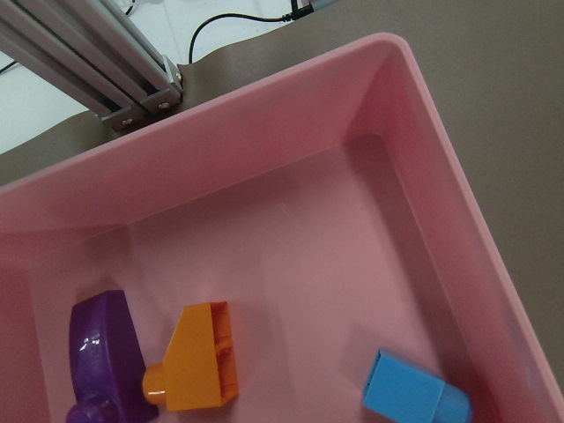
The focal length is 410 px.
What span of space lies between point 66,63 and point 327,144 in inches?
7.04

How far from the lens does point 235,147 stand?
261 millimetres

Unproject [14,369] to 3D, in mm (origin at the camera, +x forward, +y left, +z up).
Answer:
(292, 193, -115)

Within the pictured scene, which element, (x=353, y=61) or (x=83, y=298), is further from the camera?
(x=83, y=298)

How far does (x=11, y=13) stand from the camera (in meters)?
0.21

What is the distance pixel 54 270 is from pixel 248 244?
164 mm

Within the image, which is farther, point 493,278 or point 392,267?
point 392,267

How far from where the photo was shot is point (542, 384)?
0.537ft

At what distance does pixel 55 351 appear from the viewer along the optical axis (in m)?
0.31

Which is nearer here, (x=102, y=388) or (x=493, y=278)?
(x=493, y=278)

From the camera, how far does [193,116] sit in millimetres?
217

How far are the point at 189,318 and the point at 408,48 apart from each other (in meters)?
0.20

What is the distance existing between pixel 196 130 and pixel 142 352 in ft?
0.57

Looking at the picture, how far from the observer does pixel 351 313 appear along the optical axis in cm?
27.6

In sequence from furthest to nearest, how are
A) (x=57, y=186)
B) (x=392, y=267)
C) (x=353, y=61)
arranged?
(x=392, y=267)
(x=57, y=186)
(x=353, y=61)

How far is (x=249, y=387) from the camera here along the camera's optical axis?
0.917 feet

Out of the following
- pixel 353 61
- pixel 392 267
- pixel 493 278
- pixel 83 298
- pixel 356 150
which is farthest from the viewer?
pixel 83 298

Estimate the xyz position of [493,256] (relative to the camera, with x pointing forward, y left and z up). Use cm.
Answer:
(17.2, -8.8, -2.0)

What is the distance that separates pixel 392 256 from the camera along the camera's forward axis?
27.8 centimetres

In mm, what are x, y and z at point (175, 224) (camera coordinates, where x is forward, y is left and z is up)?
(315, 83, -11)

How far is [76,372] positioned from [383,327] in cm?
20.5

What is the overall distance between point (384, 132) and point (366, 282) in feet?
0.35

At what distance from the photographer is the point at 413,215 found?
0.920 ft
